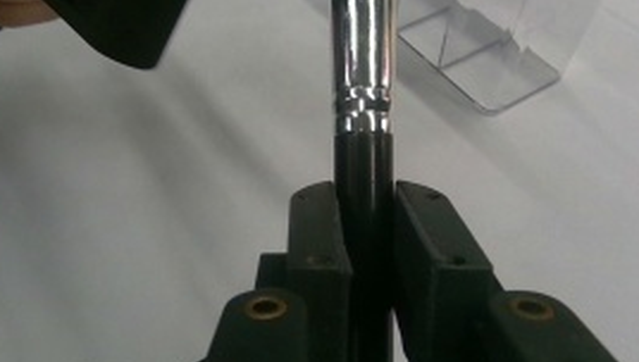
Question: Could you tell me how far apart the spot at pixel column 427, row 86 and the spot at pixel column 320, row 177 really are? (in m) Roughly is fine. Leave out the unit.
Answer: 0.09

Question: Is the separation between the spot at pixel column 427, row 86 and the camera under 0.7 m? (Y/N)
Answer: Y.

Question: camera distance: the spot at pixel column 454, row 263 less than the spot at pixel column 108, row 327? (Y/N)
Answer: Y.

